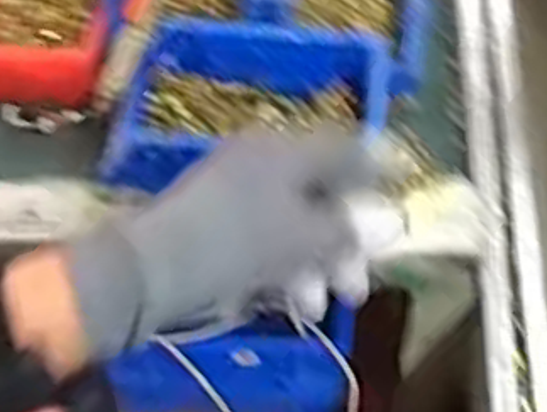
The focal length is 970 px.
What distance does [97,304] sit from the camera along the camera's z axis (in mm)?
400

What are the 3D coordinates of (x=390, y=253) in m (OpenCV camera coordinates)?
(0.070, 0.028, 0.578)

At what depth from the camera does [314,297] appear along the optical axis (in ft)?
1.480

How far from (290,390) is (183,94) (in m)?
0.299

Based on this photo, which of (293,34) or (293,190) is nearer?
(293,190)

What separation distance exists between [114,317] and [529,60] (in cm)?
41.2

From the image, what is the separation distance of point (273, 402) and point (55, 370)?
1.389 ft

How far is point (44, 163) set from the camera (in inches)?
24.97

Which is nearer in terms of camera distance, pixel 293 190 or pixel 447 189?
pixel 293 190

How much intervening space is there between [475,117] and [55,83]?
282 millimetres

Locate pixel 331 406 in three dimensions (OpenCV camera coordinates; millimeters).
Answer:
(49, 164, 819)

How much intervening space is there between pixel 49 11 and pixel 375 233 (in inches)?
13.49

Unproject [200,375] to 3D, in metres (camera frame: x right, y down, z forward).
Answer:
(-0.056, 0.131, 0.788)

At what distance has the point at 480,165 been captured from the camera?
642 mm

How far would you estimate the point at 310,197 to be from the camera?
0.434 m

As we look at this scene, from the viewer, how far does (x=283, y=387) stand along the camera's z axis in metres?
0.799

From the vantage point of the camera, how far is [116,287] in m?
0.401

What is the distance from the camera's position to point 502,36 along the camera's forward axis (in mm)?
710

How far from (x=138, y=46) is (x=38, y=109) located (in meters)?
0.079

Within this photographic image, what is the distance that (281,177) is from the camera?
1.400ft
